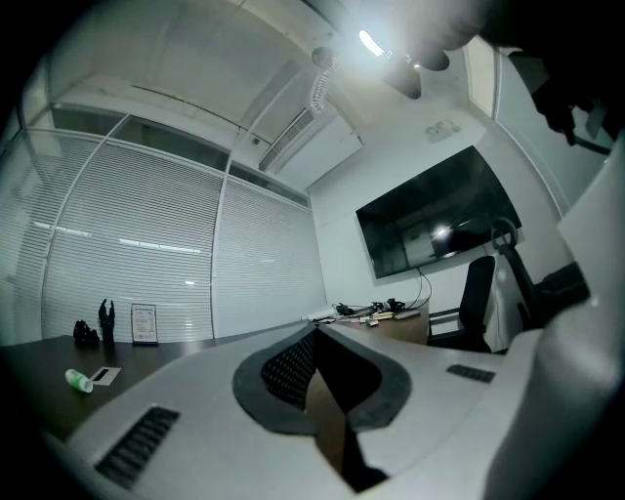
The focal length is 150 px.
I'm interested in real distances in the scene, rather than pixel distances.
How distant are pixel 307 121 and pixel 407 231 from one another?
1.457 meters

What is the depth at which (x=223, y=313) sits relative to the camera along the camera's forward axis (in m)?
0.939

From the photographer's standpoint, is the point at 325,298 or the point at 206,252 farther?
the point at 325,298

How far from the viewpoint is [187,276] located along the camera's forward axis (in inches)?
32.73

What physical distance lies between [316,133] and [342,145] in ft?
1.090

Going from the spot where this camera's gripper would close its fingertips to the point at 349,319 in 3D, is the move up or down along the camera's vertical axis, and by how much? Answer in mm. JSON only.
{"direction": "down", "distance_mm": 460}

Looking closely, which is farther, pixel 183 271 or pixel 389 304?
pixel 389 304

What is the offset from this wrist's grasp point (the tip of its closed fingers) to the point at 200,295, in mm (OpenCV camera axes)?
(-825, 257, 757)

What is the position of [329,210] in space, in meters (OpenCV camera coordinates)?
(0.188, -0.571, 1.987)

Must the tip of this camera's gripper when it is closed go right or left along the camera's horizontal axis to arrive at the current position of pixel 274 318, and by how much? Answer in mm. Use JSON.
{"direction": "left", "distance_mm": 378}

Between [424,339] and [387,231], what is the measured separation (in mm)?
991

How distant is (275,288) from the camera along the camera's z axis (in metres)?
1.350

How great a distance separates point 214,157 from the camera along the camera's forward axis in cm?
123.3

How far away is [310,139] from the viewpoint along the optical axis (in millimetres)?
1428

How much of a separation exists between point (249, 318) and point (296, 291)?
0.571 m

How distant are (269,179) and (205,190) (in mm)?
880

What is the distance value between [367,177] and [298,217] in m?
1.022

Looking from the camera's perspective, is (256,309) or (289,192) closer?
(256,309)

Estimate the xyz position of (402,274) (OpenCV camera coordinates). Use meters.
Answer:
(0.818, 0.219, 1.266)

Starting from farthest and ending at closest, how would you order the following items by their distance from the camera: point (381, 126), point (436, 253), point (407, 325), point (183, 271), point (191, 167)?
point (381, 126), point (191, 167), point (436, 253), point (183, 271), point (407, 325)

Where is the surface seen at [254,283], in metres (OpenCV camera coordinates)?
(-0.534, 0.278, 1.209)

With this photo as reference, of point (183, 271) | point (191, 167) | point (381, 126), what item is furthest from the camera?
point (381, 126)

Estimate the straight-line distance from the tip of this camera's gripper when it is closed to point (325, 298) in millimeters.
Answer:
1797

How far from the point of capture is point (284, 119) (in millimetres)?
1647

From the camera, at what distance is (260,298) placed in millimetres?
1203

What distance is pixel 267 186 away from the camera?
1723mm

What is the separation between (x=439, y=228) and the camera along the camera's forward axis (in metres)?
0.912
